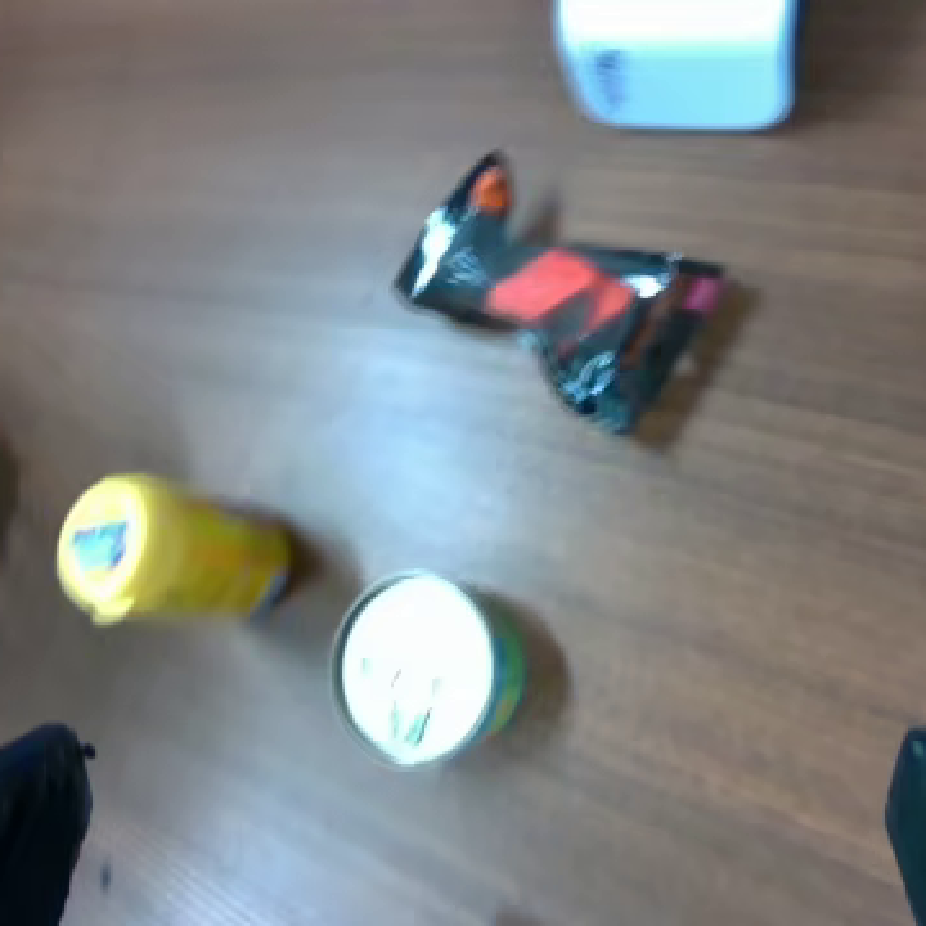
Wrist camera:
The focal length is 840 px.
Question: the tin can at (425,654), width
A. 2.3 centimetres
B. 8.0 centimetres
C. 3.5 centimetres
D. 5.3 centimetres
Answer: B.

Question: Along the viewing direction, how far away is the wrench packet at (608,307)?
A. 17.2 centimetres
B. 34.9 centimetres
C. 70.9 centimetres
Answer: B.

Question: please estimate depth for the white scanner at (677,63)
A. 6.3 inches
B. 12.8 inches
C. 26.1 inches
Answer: B.

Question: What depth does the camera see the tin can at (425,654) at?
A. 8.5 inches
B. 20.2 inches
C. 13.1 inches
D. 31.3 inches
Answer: C.

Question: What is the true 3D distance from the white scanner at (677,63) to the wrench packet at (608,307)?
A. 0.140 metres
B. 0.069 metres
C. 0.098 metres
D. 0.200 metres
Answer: C.

